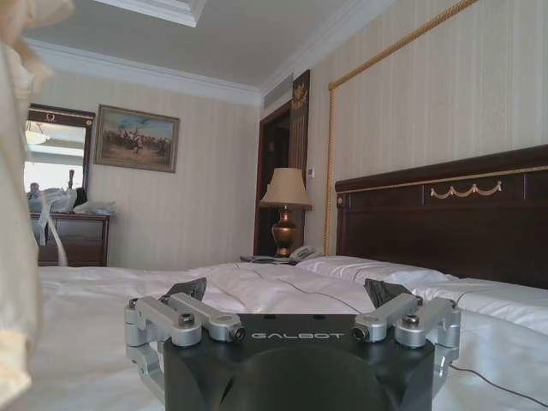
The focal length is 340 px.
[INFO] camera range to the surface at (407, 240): 1.8 meters
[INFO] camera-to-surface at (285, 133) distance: 4.1 meters
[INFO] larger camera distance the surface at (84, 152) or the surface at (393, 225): The surface at (84, 152)
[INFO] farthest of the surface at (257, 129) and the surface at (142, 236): The surface at (257, 129)
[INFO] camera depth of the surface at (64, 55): 3.3 meters
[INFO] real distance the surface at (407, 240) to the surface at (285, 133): 2.6 meters
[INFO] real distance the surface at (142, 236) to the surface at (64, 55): 2.0 meters
